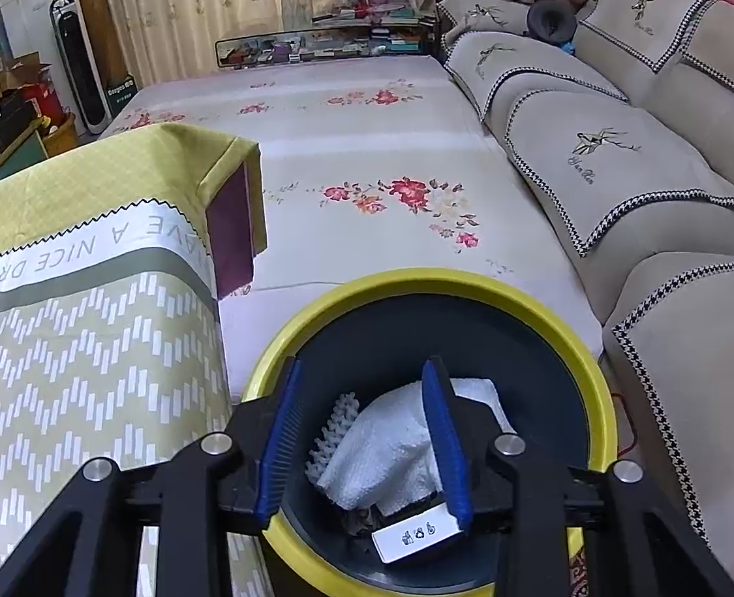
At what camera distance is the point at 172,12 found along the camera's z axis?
6.207 ft

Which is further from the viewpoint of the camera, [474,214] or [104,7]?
[104,7]

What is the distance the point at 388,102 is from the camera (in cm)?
154.5

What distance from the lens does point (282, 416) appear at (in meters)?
0.096

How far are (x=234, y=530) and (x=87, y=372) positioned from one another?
0.600 feet

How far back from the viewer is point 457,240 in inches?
39.36

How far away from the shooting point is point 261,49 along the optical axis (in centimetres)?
199.7

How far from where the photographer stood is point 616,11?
112.1 centimetres

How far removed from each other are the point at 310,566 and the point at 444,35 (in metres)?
2.073

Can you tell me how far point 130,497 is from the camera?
64 mm

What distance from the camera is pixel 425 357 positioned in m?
0.333

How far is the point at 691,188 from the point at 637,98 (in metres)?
0.706

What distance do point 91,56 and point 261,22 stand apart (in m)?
1.141

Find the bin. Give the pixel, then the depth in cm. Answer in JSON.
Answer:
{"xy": [575, 346], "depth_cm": 24.6}

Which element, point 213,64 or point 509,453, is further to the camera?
point 213,64

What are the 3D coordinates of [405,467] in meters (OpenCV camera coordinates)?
(0.032, 0.139, 0.309)

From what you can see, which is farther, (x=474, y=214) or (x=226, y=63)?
(x=226, y=63)

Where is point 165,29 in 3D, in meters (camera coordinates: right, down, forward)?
(-1.338, -1.749, 1.959)
